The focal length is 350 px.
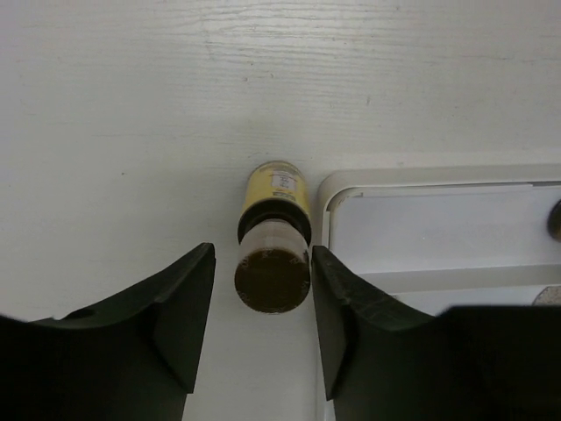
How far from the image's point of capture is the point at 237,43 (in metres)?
0.237

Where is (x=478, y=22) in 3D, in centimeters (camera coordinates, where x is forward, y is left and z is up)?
(23.7, -14.2, 13.3)

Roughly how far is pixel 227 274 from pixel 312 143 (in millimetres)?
128

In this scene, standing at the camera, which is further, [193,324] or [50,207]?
[50,207]

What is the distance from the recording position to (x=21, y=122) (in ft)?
0.816

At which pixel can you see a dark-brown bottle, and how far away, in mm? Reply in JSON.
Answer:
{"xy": [273, 279], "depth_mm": 125}

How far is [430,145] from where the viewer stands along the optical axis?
0.858 feet

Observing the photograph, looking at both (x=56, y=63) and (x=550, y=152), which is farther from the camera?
(x=550, y=152)

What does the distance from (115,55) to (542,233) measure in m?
0.357

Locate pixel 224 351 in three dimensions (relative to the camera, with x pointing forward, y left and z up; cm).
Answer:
(31.4, 4.5, -12.6)

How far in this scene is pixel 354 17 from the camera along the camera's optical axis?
0.767ft

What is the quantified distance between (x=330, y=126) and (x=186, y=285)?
0.186 meters

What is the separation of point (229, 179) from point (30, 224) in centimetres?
16.4

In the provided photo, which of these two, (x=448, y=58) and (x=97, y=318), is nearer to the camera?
(x=97, y=318)

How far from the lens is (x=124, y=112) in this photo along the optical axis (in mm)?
249

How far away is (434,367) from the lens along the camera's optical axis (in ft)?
0.131

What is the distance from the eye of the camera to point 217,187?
0.267 meters

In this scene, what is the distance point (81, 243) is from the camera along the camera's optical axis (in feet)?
0.913
